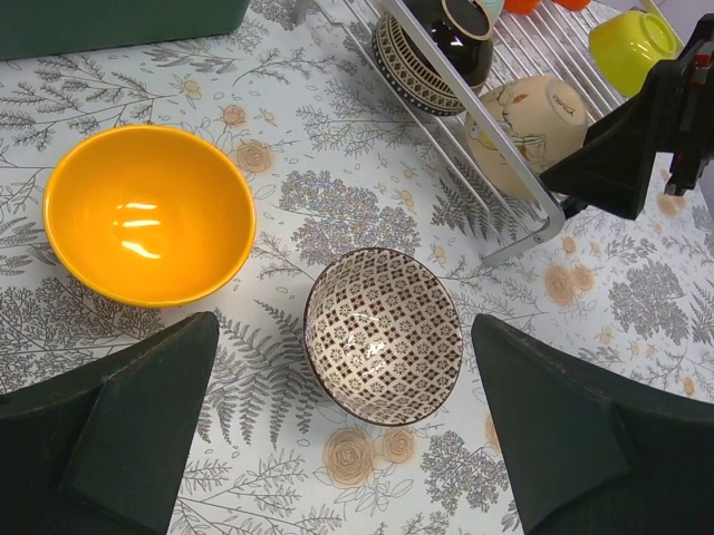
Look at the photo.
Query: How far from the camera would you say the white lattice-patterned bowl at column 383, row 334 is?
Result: 336 mm.
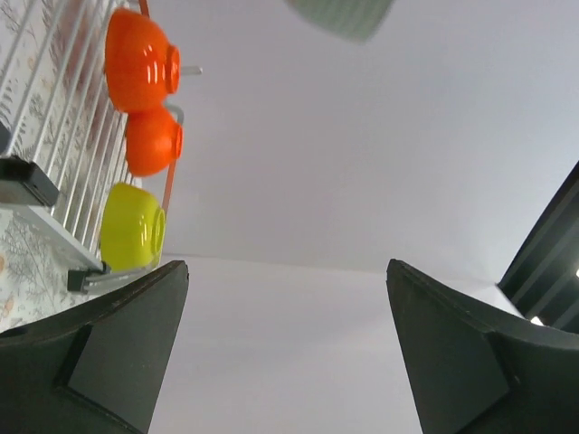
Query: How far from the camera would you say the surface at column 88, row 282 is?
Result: 321 mm.
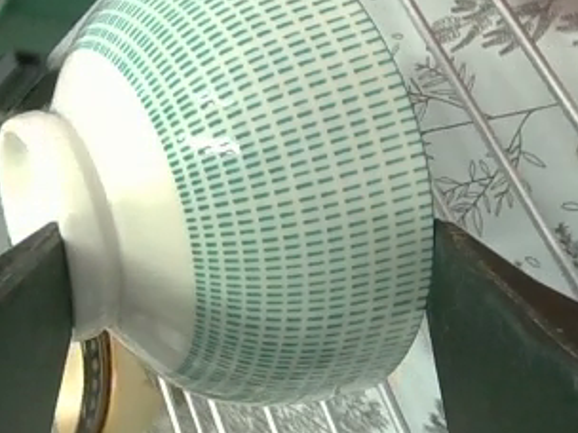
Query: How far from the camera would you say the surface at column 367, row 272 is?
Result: 136 mm.
